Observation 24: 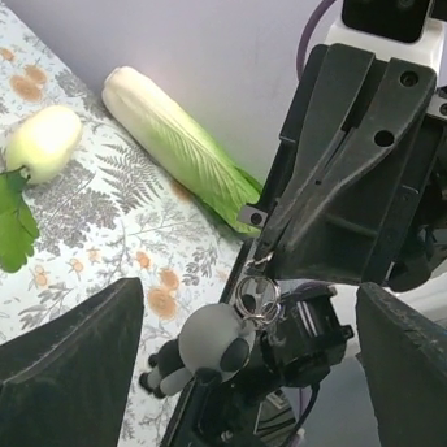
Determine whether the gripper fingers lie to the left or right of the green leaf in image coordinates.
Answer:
right
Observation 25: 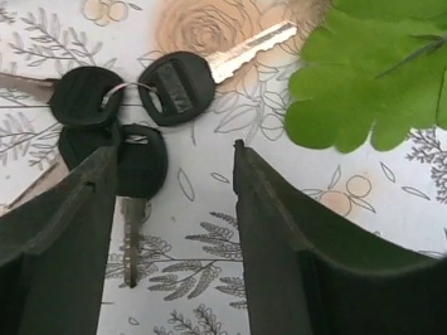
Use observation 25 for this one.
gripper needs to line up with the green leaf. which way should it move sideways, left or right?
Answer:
right
